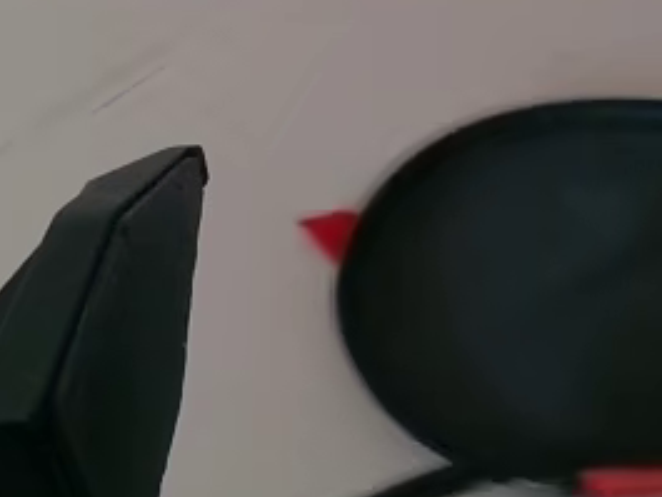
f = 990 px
Prompt: Tell me the distance from the camera to pixel x=86, y=313.
Response: Maybe 9.1 centimetres.

Prompt: What distance is pixel x=211, y=323 from the camera at?
Response: Its depth is about 36.2 centimetres.

Prompt: What's the distance from my viewpoint to pixel x=633, y=460?
Response: Roughly 28.1 centimetres.

Prompt: Depth reading at pixel x=413, y=305?
Response: Its depth is about 34.2 centimetres.

Prompt: Give me the direct distance from pixel x=633, y=460 to pixel x=78, y=241.
Response: I'd say 22.1 centimetres.

Prompt: If you measured straight from pixel x=413, y=305 to pixel x=278, y=211 with a ruler, what would you get?
Response: It's about 8.5 centimetres.

